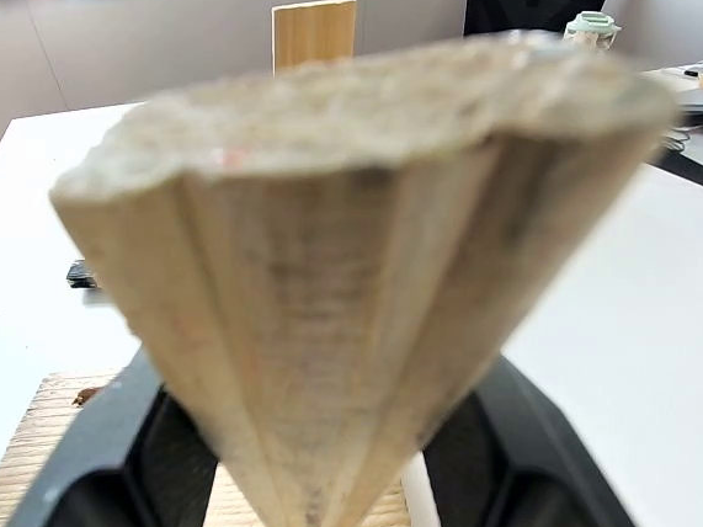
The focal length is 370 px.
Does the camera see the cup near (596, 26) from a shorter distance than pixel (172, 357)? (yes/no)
no
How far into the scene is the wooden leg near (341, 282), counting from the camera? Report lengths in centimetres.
roughly 4.5 centimetres
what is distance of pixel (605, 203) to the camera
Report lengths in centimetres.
roughly 4.5 centimetres
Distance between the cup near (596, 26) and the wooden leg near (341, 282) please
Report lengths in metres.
roughly 0.925 metres
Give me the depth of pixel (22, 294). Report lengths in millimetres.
roughly 340 millimetres
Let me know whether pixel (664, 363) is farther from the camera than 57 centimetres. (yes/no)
no
